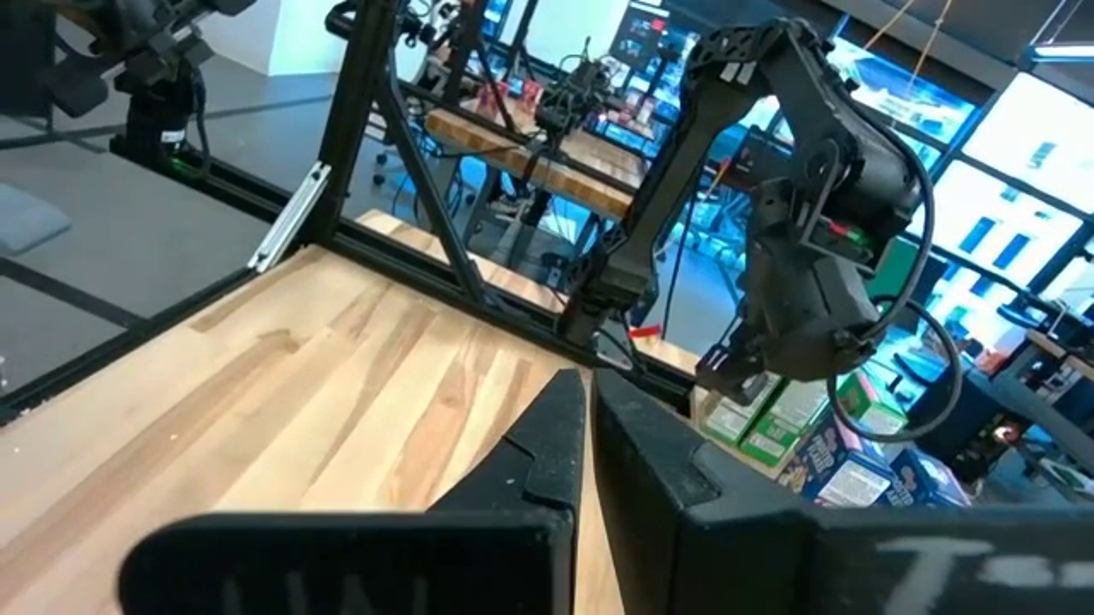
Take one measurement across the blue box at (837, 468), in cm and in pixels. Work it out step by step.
Real span: about 8.0 cm
Edge pixels: (802, 443), (877, 496)
Apparent span = sqrt((877 - 802)^2 + (496 - 443)^2) = 92 px
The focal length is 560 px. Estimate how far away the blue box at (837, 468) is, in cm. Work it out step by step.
Depth = focal length * real span / apparent span = 560 * 8.0 / 92 = 48.7 cm
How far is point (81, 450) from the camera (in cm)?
36.4
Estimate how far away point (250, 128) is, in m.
2.934
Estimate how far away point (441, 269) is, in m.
0.755
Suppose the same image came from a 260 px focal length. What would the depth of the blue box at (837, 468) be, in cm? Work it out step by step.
Depth = focal length * real span / apparent span = 260 * 8.0 / 92 = 22.6 cm
